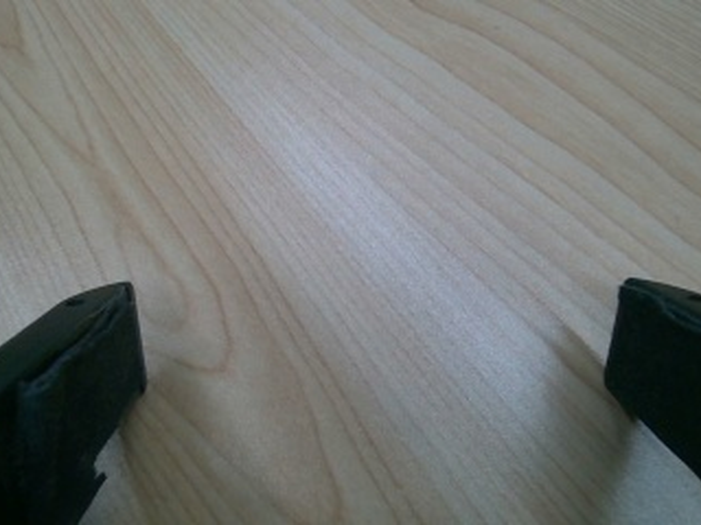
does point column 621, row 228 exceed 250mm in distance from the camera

no

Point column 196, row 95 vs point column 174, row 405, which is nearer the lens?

point column 174, row 405

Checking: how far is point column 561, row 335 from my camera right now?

101mm

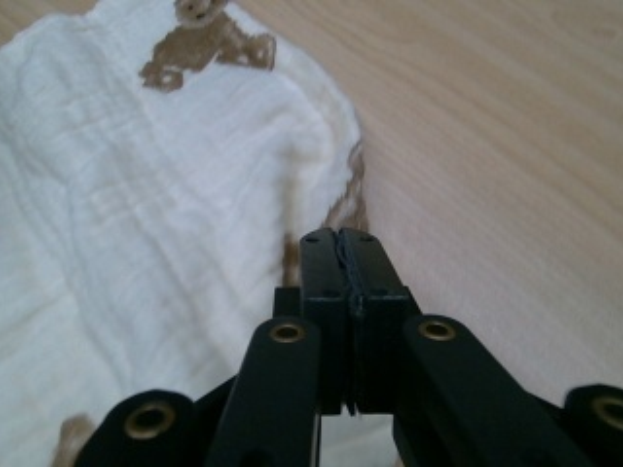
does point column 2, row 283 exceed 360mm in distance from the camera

no

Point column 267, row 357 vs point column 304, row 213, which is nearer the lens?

point column 267, row 357

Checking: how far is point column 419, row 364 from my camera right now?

63mm

